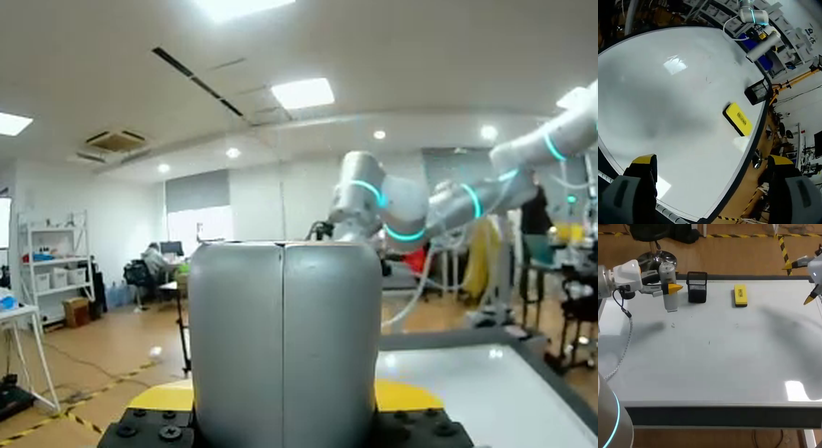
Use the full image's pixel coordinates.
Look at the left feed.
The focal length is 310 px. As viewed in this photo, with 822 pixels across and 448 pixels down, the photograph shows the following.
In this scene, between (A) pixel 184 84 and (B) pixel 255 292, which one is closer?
(B) pixel 255 292

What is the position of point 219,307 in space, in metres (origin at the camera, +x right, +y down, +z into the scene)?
(-0.019, 0.020, 0.070)

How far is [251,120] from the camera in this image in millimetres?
3862

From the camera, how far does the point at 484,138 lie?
14.298ft

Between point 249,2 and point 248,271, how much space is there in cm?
213.7

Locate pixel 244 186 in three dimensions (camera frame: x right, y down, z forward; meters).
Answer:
(-0.952, -0.675, 5.263)

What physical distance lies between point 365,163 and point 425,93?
10.568 feet

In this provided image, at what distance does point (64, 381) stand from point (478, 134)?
6.18 meters

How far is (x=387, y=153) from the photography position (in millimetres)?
5060

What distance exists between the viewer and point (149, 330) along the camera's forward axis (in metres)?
3.36

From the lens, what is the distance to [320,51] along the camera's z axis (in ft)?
7.89

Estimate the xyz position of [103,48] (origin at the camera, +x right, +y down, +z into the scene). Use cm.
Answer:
(-150.1, -142.8, 175.2)

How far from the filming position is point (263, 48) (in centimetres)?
229.8

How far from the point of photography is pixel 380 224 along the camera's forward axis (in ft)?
2.13

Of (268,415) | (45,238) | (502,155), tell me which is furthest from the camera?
(45,238)

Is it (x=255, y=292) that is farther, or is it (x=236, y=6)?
(x=236, y=6)

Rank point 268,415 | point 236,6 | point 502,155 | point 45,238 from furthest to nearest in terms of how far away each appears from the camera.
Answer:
point 45,238, point 236,6, point 502,155, point 268,415

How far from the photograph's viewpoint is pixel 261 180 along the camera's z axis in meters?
5.24

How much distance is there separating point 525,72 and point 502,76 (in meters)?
0.29

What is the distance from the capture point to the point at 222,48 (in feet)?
7.22

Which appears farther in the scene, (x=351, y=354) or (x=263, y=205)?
(x=263, y=205)

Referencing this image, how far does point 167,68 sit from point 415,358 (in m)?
2.83
